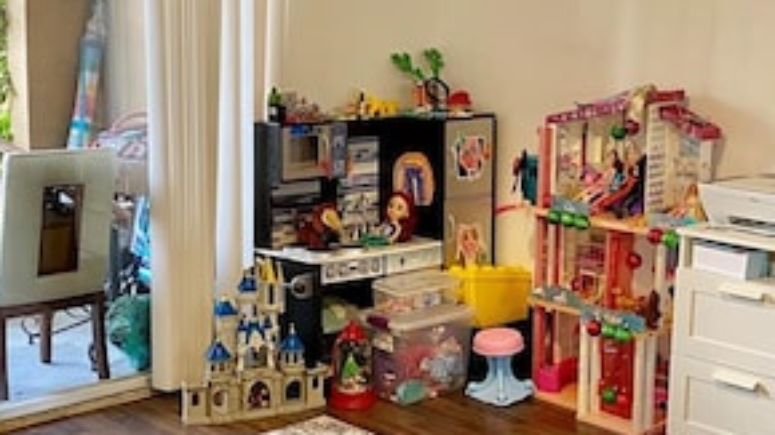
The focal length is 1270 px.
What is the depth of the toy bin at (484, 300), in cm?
482.4
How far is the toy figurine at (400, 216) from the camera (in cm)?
481.8
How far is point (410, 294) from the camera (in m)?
4.664
